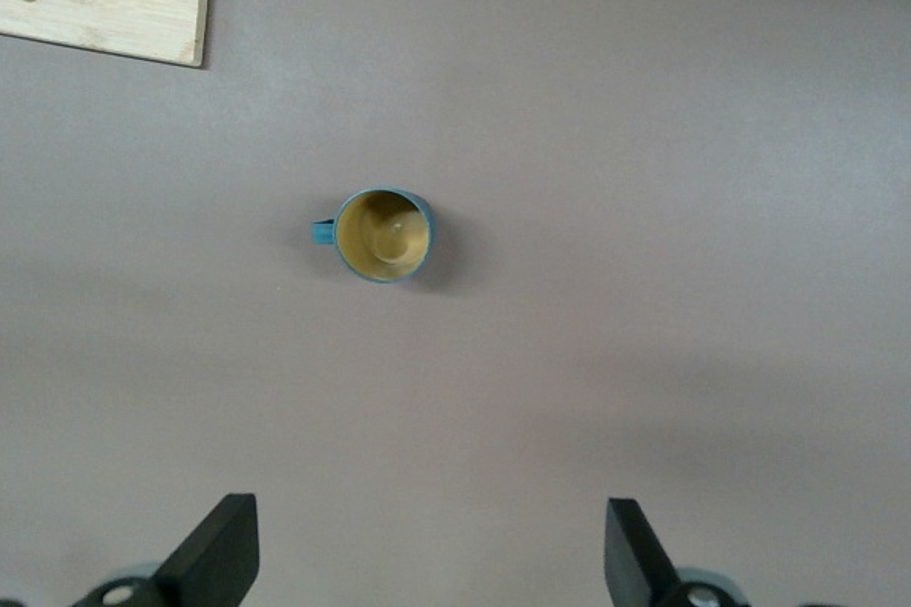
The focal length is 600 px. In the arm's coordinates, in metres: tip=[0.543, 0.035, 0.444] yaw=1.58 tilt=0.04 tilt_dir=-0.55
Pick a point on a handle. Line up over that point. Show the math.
Handle: at (324, 230)
Spot straight below the gripper: (471, 286)
Error right in the picture ≈ -0.134 m
Error up in the picture ≈ 0.061 m
Picture right, in the arm's axes = (cos(yaw), sin(yaw)) = (cos(1.58), sin(1.58)) = (-0.009, 1.000)
Picture up, in the arm's axes = (-sin(yaw), cos(yaw)) = (-1.000, -0.009)
Move = error right × picture right + error up × picture up = -0.134 × (-0.009, 1.000) + 0.061 × (-1.000, -0.009) = (-0.060, -0.135) m
New position = tip + move = (0.543, 0.035) + (-0.060, -0.135) = (0.483, -0.100) m
Distance to move = √((-0.060)² + (-0.135)²) = 0.148 m
Lined up to begin with (within 0.02 m)? 0.148 ≥ 0.02, so no
